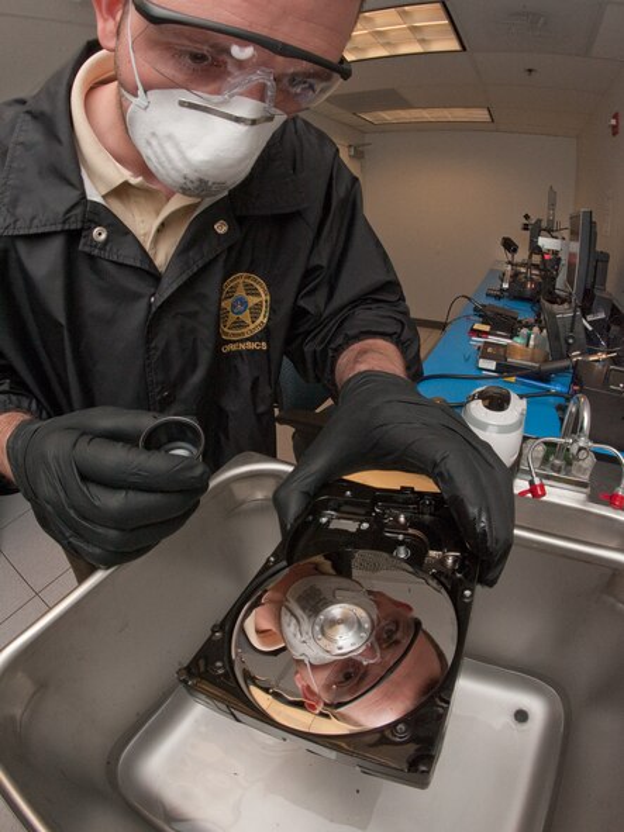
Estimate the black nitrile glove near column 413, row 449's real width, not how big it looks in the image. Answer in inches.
Approximately 4.4 in.
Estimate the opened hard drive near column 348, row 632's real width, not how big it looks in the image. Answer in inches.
Approximately 4.1 in.
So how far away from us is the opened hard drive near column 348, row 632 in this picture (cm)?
Approximately 27.7 cm.
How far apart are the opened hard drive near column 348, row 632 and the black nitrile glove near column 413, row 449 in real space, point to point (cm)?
Approximately 10.9 cm.
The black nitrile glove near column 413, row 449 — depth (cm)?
Approximately 33.5 cm.
